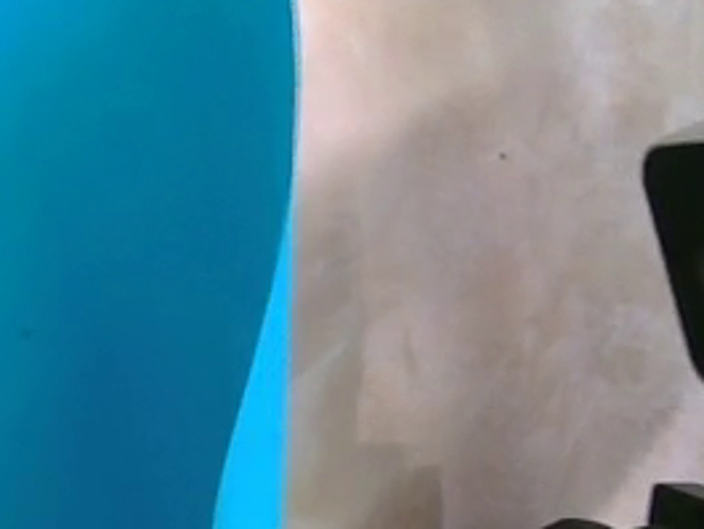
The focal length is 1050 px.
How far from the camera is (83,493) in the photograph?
0.108m

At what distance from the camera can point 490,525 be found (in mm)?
192

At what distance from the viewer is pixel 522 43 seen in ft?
0.646

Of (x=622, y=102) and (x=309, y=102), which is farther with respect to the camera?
(x=622, y=102)

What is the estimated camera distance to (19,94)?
0.103 m

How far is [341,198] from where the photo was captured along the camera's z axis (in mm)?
153

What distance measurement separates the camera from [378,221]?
161 mm

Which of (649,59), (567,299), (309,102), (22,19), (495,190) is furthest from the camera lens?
(649,59)

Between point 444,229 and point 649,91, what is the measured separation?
0.092 metres

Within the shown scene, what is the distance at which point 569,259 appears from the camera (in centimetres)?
21.5

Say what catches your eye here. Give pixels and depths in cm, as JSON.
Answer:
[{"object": "marbled table", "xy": [522, 107], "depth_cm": 19.8}]

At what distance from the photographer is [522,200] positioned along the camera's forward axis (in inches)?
7.81

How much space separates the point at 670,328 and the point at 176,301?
179 millimetres

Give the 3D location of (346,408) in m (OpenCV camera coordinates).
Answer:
(-0.001, 0.021, 0.155)

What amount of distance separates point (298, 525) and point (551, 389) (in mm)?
80

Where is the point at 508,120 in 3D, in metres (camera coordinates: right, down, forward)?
(0.027, -0.025, 0.194)

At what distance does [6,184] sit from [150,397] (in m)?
0.027

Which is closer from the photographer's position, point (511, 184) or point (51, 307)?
point (51, 307)
